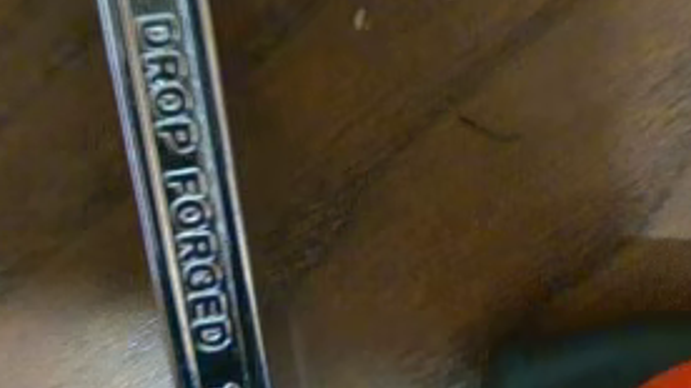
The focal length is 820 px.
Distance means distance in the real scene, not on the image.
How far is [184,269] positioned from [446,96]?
0.033m

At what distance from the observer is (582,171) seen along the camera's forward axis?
91mm

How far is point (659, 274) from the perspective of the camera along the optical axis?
0.311 feet

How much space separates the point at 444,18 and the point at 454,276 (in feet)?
0.093

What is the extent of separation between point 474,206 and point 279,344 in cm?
2.7

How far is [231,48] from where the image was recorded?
0.086 m

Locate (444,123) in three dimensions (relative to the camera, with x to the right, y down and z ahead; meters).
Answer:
(0.011, -0.007, 0.089)

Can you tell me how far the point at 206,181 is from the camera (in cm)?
8.3

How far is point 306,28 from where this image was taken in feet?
0.282

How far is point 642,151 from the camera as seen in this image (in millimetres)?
91

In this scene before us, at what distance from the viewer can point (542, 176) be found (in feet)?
0.299

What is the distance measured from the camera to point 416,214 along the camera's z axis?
91 mm

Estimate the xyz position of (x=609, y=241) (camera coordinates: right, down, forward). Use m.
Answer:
(0.030, 0.006, 0.093)

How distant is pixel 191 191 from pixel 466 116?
3.0 cm

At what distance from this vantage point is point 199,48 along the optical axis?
8.1 cm

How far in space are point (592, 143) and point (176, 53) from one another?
45mm

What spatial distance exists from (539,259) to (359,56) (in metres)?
0.031

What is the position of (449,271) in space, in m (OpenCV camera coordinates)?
(0.012, 0.009, 0.093)
